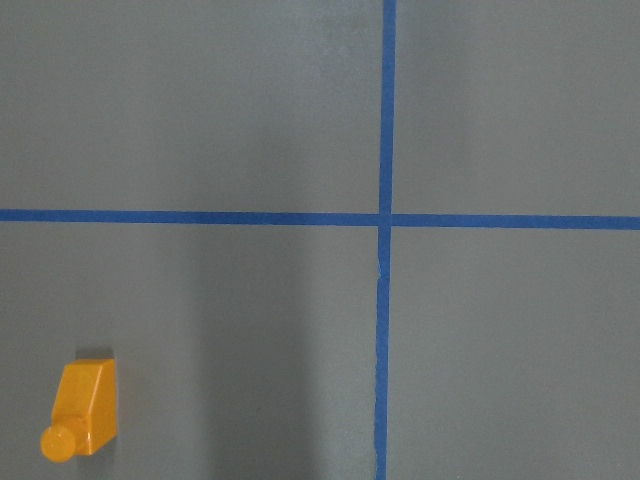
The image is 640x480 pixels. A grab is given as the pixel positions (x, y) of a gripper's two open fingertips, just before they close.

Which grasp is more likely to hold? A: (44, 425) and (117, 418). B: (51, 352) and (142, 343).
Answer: A

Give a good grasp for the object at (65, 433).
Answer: [[31, 402], [127, 411]]

